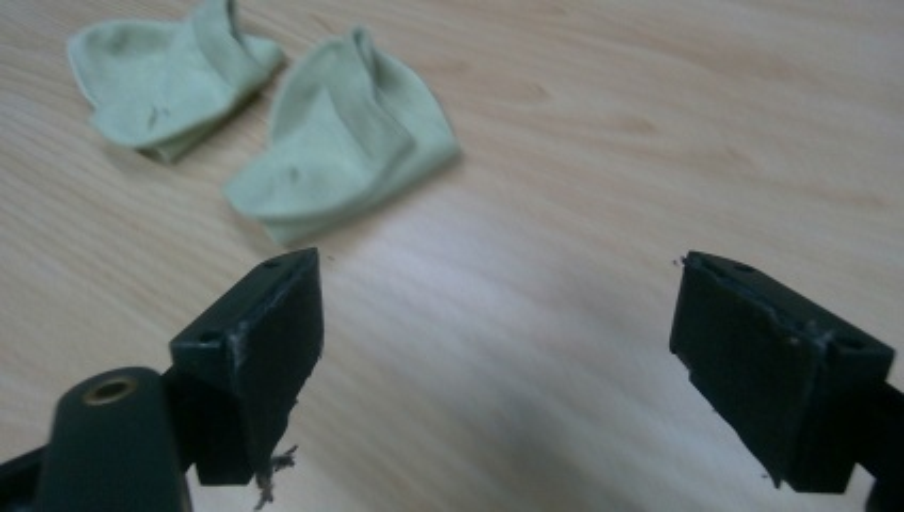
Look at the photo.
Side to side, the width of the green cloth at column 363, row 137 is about 9.8 centimeters.
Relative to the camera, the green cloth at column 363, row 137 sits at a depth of 18.4 centimeters.
